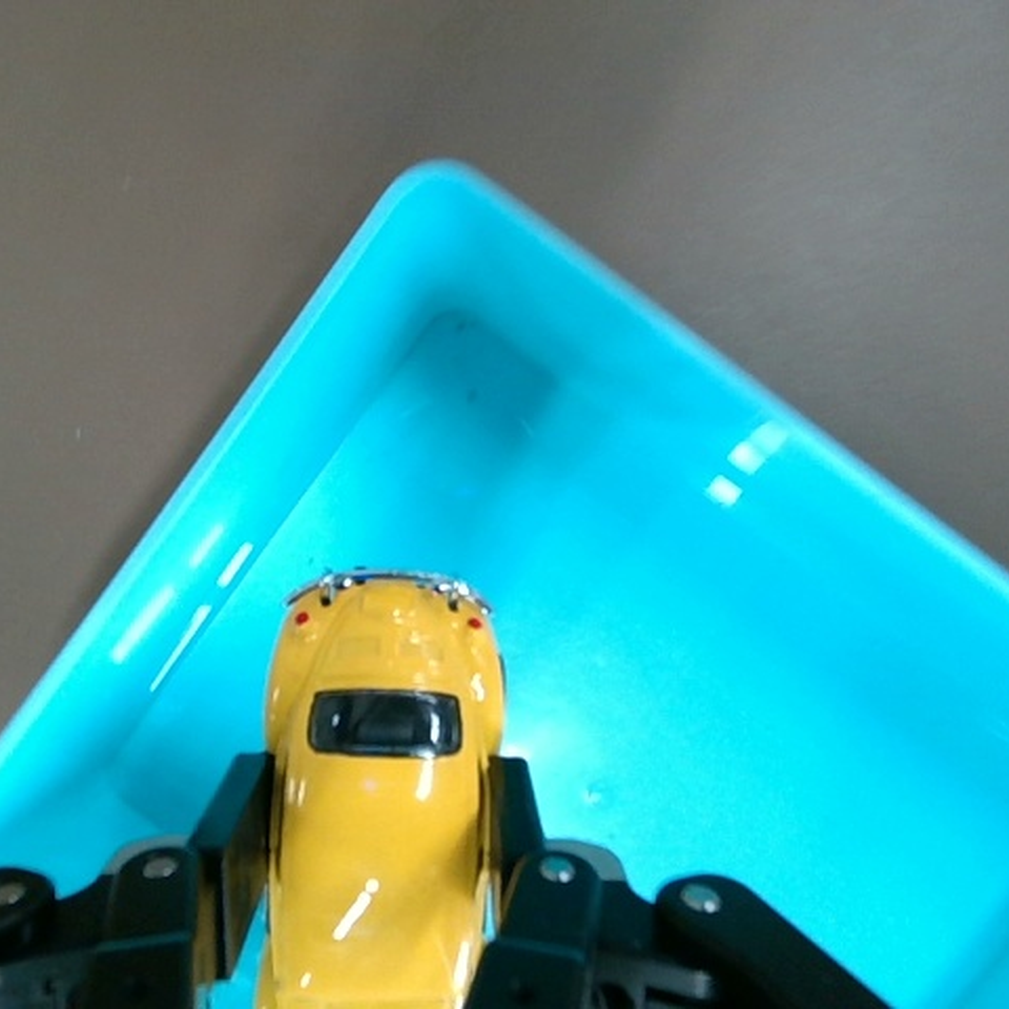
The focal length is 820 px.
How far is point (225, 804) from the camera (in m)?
0.137
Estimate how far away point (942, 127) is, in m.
0.275
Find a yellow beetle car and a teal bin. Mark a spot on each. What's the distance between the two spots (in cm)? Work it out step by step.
Yellow beetle car: pixel (383, 698), depth ≈ 14.3 cm
Teal bin: pixel (780, 684), depth ≈ 28.6 cm
Difference in the image plane ≈ 13.4 cm
Depth difference = 28.6 − 14.3 = 14.3 cm
Straight-line distance = √(difference in the image plane² + depth difference²) = √(13.4² + 14.3²) = 19.6 cm
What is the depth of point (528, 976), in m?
0.088
